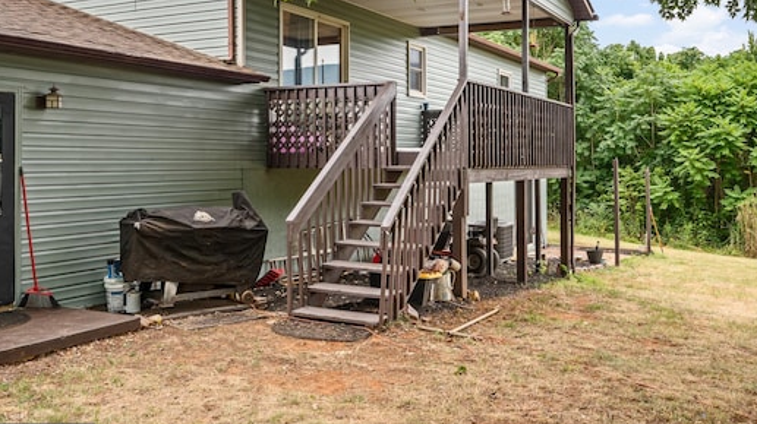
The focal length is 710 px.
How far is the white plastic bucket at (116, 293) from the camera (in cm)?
738.3
